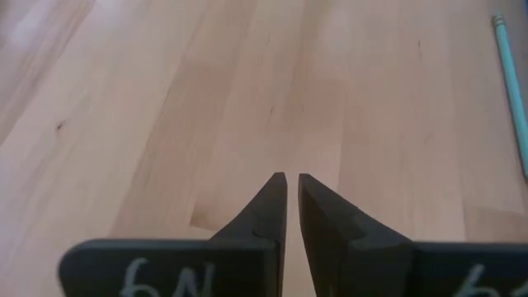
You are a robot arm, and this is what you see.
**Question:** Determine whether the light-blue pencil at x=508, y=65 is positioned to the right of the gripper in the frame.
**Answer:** yes

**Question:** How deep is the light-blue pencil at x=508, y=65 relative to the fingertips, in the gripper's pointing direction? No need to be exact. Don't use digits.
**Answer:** seventeen centimetres

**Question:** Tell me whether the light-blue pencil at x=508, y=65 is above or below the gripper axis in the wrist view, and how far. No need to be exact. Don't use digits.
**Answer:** up: four centimetres

